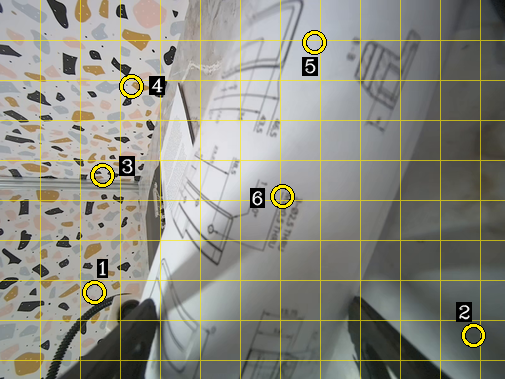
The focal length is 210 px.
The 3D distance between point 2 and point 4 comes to 69.4 centimetres.
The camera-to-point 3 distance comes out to 86.2 centimetres.
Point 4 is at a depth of 55.8 centimetres.
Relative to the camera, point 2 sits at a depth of 7.9 centimetres.
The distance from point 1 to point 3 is 41.3 centimetres.
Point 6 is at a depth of 6.9 centimetres.
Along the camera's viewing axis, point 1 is 76.4 centimetres out.
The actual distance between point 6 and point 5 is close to 4.7 centimetres.
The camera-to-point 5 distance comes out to 6.7 centimetres.
